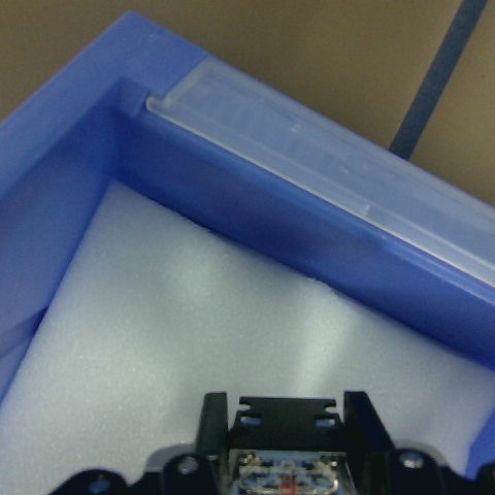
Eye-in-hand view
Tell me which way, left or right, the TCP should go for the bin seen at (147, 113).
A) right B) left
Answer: B
